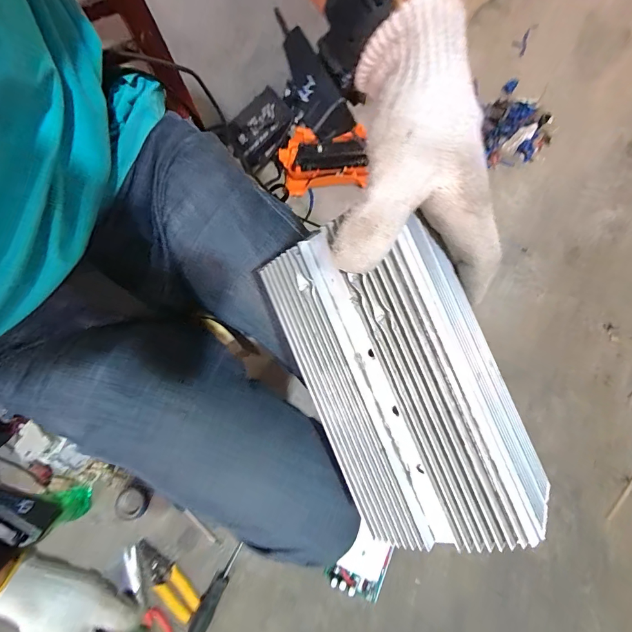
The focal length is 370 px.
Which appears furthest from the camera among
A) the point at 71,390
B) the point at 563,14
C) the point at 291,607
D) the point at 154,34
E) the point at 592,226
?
the point at 563,14

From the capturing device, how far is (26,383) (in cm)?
33.5

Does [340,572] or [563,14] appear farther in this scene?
[563,14]

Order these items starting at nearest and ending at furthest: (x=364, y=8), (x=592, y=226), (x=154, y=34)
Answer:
1. (x=364, y=8)
2. (x=154, y=34)
3. (x=592, y=226)

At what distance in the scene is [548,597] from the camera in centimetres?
66.2

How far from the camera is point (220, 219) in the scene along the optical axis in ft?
1.129

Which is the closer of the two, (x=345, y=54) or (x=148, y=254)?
(x=345, y=54)

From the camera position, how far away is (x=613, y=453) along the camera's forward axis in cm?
72.3

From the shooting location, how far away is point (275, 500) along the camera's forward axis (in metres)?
0.301

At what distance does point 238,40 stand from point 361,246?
788 millimetres

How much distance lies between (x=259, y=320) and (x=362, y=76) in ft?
0.722

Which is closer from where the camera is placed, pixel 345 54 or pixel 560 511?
pixel 345 54

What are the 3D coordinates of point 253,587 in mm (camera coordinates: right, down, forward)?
(-115, 500, 678)

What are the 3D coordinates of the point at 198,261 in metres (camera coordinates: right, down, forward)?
(-0.113, -0.053, 0.355)

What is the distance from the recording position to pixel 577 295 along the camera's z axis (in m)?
0.865

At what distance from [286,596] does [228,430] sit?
1.767 ft

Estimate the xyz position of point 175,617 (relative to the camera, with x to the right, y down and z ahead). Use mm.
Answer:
(-249, 535, 652)

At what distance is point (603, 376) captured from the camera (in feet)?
2.573

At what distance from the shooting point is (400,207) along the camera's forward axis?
0.642 ft

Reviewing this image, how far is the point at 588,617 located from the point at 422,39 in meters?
0.896

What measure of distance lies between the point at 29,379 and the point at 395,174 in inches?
14.13

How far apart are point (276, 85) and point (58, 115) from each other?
0.822 metres

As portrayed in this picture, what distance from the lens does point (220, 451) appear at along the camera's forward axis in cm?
30.7
